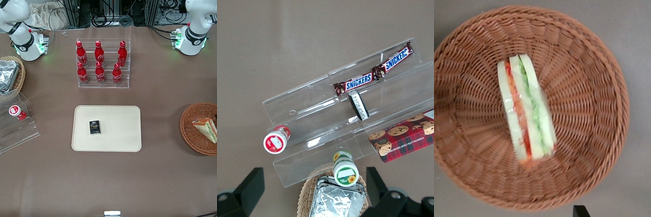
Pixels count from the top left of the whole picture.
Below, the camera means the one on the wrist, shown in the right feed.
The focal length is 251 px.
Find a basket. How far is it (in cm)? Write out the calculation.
Position in the image: (449, 81)
Endpoints: (524, 6), (524, 210)
Span in the image = 210 - 6 = 204 px
Actual span ~ 28.9 cm
Distance = focal length * actual span / span in the image = 251 * 28.9 / 204 = 35.6 cm
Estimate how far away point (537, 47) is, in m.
0.36
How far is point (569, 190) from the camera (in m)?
0.37
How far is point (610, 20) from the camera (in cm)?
36.1
